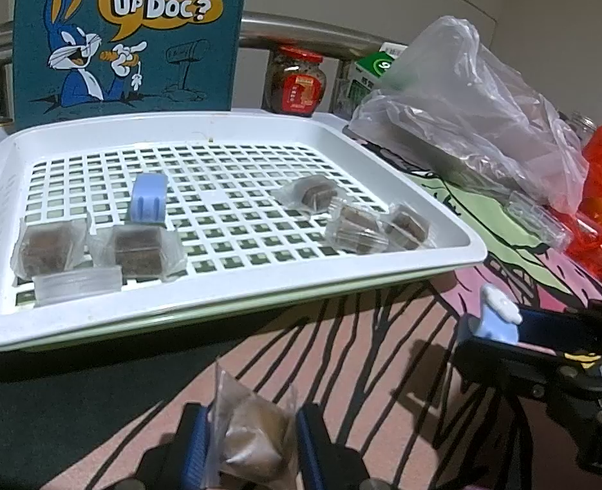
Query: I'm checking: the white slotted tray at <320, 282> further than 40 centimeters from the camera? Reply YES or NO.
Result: NO
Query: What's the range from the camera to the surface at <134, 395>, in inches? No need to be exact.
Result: 6 inches
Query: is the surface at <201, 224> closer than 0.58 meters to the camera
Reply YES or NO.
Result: YES
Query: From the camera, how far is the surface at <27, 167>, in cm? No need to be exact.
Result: 27 centimeters
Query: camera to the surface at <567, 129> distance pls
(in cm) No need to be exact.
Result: 38 centimeters
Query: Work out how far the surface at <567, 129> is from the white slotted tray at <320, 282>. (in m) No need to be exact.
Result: 0.40 meters
